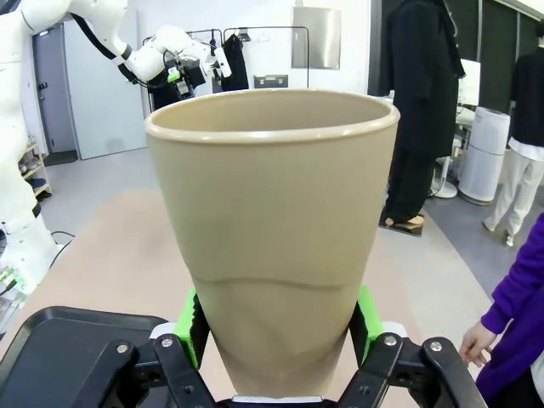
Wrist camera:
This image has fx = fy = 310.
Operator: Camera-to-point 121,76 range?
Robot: 329.5 cm.
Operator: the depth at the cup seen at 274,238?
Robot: 7.2 cm.
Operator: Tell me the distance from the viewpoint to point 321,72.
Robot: 362.1 cm.
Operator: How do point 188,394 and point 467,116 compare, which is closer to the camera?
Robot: Point 188,394.
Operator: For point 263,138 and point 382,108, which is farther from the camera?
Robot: Point 382,108.
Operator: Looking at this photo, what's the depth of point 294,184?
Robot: 6.4 cm.
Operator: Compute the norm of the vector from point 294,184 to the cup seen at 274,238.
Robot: 1.5 cm.
